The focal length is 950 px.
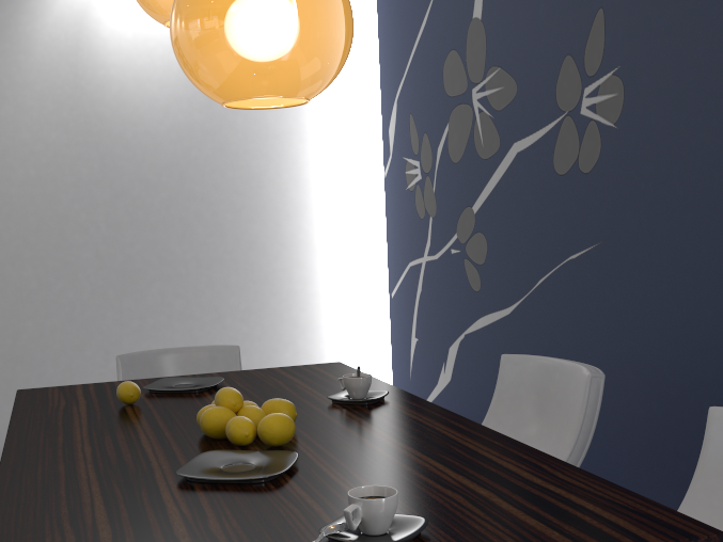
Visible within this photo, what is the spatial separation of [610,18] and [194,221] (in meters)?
2.99

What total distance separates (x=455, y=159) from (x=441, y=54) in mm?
546

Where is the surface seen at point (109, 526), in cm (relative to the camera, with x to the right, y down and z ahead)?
(-43, 44, 161)

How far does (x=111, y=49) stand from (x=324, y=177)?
1.48 m

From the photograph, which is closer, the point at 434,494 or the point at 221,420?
the point at 434,494

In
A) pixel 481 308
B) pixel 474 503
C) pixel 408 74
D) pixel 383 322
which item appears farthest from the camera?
pixel 383 322

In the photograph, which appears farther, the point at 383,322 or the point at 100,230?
the point at 383,322

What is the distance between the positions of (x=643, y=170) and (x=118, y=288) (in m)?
3.32

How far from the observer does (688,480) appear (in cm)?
313

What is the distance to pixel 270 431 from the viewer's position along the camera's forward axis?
2.11 meters

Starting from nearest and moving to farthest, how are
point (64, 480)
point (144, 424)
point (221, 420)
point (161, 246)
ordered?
point (64, 480)
point (221, 420)
point (144, 424)
point (161, 246)

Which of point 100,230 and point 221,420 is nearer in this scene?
point 221,420

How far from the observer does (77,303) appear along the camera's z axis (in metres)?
5.46

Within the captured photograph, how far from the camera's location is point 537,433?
3134 millimetres

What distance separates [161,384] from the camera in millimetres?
2997

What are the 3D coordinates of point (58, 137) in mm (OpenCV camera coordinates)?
(-1755, -776, 5392)

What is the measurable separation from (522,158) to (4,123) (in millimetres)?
3001

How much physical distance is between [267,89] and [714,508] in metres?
1.44

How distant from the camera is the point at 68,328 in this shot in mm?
5446

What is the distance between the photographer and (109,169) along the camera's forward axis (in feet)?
18.0

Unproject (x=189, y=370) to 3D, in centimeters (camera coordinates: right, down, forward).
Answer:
(-71, 41, 384)

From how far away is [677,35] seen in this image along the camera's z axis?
306 cm

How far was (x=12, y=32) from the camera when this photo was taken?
529cm
